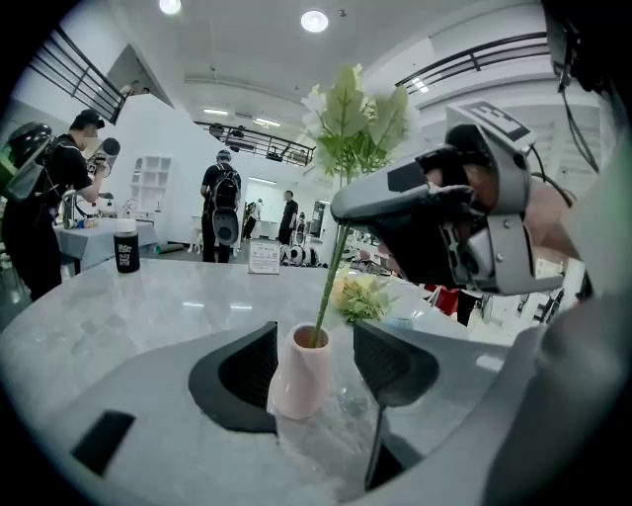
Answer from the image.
Q1. the point at x=304, y=386 vs the point at x=293, y=132, which is further away
A1. The farther one is the point at x=293, y=132.

Q2. Find the real distance, not the image one, between the point at x=181, y=218 and the tilted pink vase located at x=299, y=380.
A2. I'd say 3.708 m.

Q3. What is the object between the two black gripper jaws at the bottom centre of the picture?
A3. a pink vase

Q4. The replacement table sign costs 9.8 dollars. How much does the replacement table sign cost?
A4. 9.8 dollars

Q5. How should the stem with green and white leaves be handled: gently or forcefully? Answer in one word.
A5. gently

Q6. Out of the point at x=181, y=218 and the tilted pink vase located at x=299, y=380, which is closer in?
A6. The tilted pink vase located at x=299, y=380 sits closer.

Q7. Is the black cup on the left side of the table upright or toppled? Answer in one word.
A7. upright

Q8. If I'm looking through this camera, how far away is the point at x=307, y=339?
A8. Estimated at 0.126 m.

